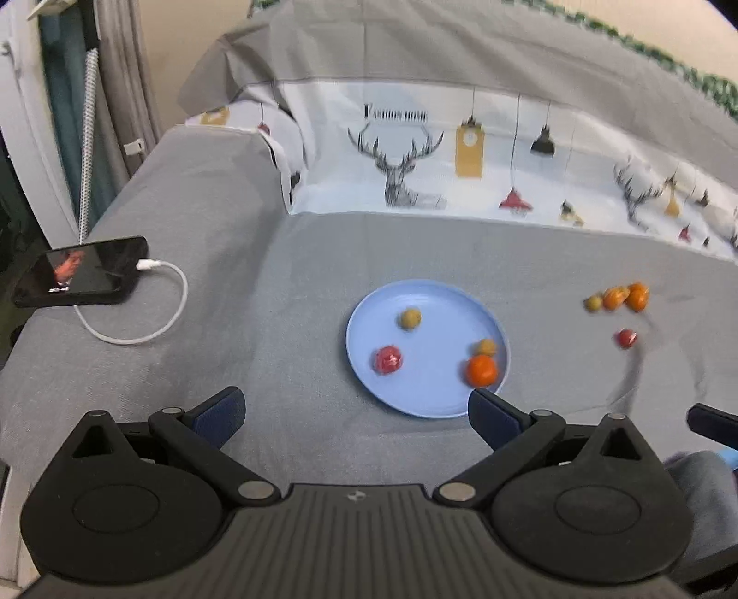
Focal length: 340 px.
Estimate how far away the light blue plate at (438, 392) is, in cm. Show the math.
Real size ≈ 20.2 cm
Opposite edges: (348, 323), (504, 375)
Size in the image = √((504 - 348)² + (375 - 323)²) = 164 px
Depth = focal length × real size / size in the image = 340 × 20.2 / 164 = 41.9 cm
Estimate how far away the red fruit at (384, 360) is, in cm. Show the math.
Real size ≈ 3.6 cm
Opposite edges: (372, 367), (400, 353)
Size in the image = √((400 - 372)² + (367 - 353)²) = 31 px
Depth = focal length × real size / size in the image = 340 × 3.6 / 31 = 39.5 cm
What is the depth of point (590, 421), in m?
0.349
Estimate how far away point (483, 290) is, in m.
0.500
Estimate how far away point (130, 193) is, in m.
0.352
